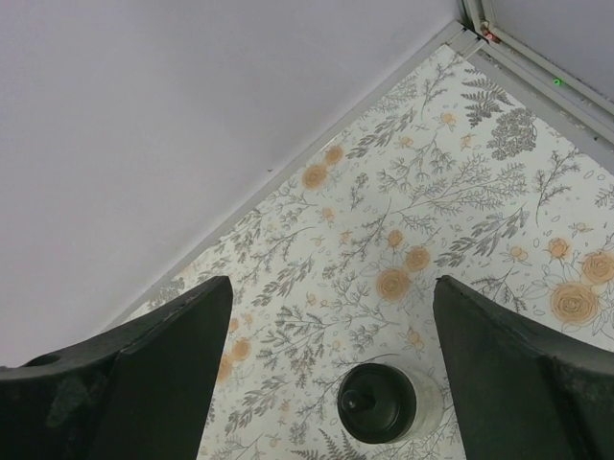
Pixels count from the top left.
From where the picture was taken, the point at (398, 126) is about 54.5 cm away.
The camera sees the point at (153, 419) at a depth of 9.0 cm.
Seen from the camera, the point at (74, 161) lies at a depth of 49.7 cm.
Looking at the point at (234, 149) and the point at (472, 402), the one further back is the point at (234, 149).
The point at (269, 440) appears at a camera distance of 48.5 cm.
The point at (88, 76) lies at roughly 43.7 cm from the camera.
